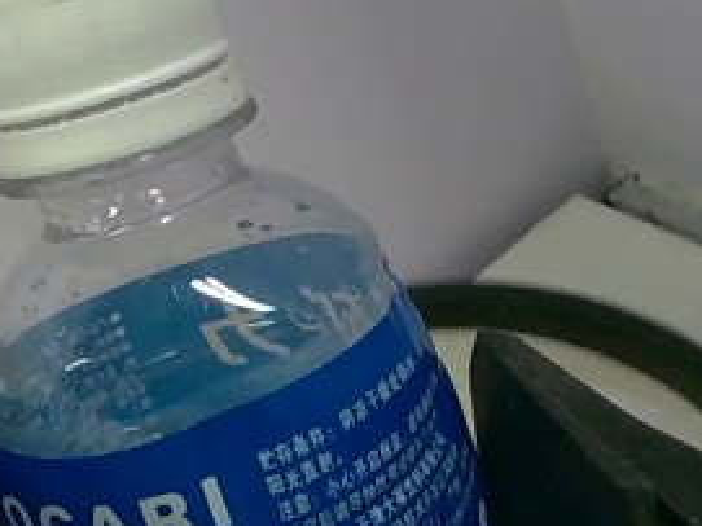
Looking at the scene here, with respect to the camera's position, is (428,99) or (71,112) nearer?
(71,112)

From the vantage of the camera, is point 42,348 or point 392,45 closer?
point 42,348

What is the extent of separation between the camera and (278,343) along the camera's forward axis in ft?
0.35

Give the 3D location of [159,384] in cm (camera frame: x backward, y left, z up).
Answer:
(-10.6, 2.0, -1.3)

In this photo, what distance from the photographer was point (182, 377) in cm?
10.6

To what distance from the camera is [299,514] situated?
0.11m

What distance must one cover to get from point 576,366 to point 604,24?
41.2 cm

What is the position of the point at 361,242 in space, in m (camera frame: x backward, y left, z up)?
(-0.125, -0.001, 0.003)

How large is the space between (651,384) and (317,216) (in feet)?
0.40

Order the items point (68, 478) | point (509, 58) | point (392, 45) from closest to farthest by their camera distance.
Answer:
point (68, 478)
point (392, 45)
point (509, 58)

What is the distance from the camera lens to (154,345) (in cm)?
10.8

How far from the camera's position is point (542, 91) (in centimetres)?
64.1

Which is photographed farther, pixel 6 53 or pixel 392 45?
pixel 392 45

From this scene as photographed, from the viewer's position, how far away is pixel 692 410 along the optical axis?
0.688 ft

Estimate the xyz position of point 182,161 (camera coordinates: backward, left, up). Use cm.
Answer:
(-11.3, 1.9, 1.1)

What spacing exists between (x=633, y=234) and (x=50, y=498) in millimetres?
551

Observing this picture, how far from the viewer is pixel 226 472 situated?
104mm

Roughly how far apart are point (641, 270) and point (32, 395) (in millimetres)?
523

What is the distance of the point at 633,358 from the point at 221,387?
0.14m

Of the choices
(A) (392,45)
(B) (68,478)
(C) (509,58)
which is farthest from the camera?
(C) (509,58)

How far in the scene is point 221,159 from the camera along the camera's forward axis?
0.12 metres

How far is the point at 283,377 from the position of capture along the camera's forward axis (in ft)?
0.35

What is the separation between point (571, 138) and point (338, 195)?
0.17 metres
